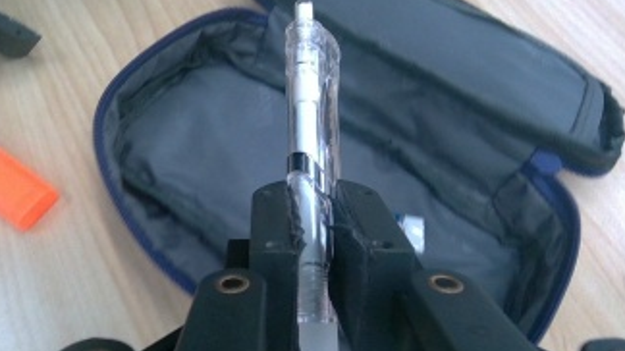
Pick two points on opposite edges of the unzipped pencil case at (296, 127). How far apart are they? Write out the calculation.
Real size: about 23.4 cm
Edges: (104, 99), (608, 173)
Apparent size = sqrt((608 - 104)^2 + (173 - 99)^2) = 509 px
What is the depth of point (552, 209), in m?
0.191
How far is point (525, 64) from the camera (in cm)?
22.2
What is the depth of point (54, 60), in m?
0.244
